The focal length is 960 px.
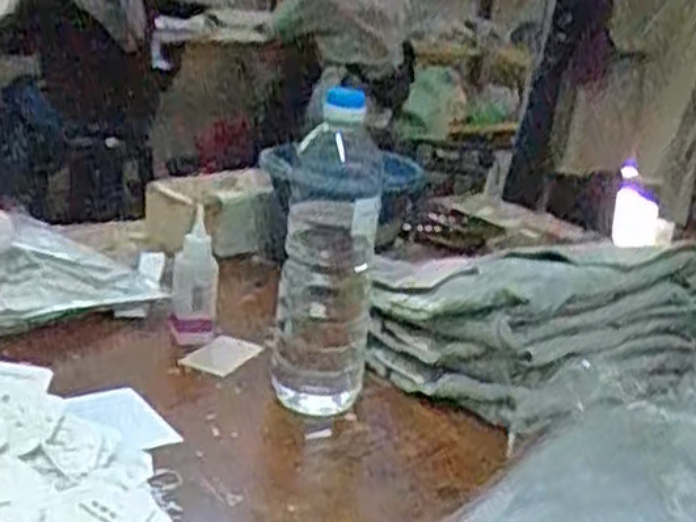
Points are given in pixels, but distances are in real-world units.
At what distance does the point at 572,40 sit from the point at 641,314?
4.950 feet

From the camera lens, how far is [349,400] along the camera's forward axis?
2.659 ft

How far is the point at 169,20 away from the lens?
9.034 ft

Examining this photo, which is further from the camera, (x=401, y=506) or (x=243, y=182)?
(x=243, y=182)

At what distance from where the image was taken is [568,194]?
2.606m

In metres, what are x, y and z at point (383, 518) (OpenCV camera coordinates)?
(0.025, 0.181, 0.674)

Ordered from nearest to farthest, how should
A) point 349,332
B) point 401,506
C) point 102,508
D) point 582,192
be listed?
point 102,508 → point 401,506 → point 349,332 → point 582,192

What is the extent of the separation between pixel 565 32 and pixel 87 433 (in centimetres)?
179.9

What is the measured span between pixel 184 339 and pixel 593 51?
5.370 feet

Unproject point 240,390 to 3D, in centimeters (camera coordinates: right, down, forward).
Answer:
(-9.6, 11.5, 85.3)

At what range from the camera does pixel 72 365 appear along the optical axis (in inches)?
33.60

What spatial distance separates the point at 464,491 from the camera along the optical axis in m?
0.709

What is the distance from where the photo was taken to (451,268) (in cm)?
92.7

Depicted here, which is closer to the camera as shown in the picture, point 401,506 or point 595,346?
point 401,506

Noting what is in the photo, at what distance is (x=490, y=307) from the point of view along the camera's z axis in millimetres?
805

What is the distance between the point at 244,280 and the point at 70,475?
0.552m

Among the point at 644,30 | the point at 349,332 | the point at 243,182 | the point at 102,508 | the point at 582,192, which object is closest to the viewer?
the point at 102,508

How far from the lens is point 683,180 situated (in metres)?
2.406

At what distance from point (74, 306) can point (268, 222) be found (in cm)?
29.1

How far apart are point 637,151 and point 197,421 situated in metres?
1.913

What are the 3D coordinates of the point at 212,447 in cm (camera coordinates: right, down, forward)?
(-10.5, 14.5, 74.2)

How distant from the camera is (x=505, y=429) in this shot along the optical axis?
2.582ft
